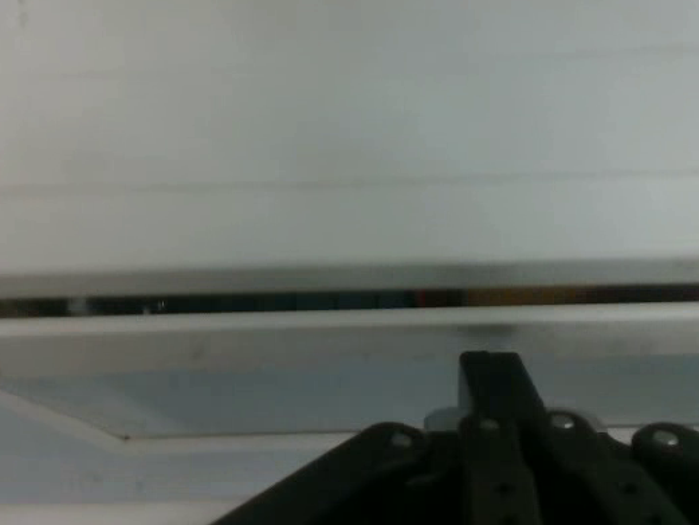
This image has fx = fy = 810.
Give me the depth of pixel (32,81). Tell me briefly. Its depth is about 20.7cm.
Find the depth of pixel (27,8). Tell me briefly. The depth is 21.5cm.
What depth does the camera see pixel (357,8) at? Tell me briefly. 20.5cm, roughly.
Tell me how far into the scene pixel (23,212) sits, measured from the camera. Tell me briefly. 19.4cm or so.
